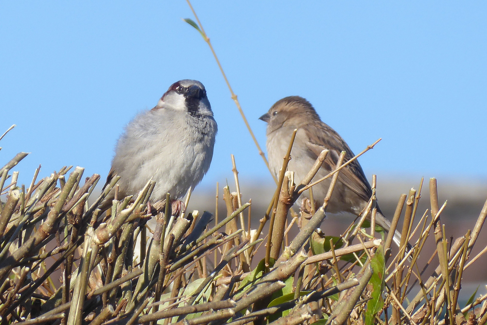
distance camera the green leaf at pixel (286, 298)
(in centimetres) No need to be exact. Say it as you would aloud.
Forty-eight centimetres.
